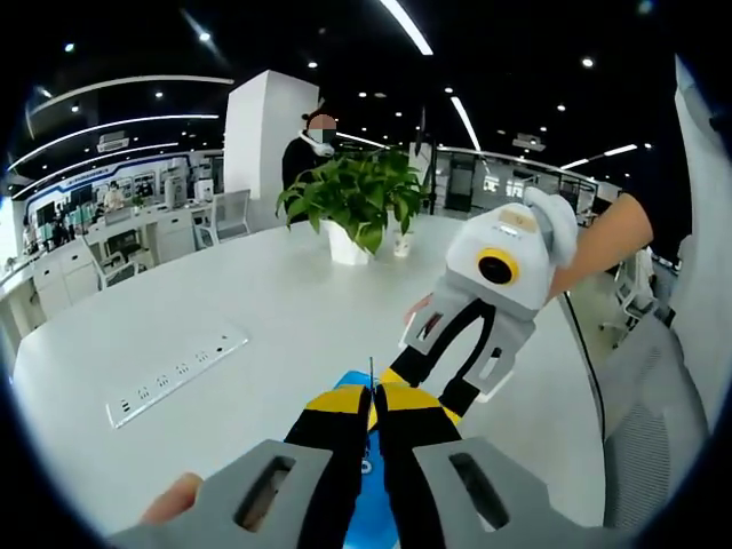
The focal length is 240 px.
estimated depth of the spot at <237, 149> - 2.6 meters
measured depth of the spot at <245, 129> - 2.5 meters
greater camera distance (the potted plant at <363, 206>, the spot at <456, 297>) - the potted plant at <363, 206>
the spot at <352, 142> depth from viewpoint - 4.9 meters
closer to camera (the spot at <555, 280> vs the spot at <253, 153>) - the spot at <555, 280>
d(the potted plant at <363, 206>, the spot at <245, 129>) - 3.1 meters
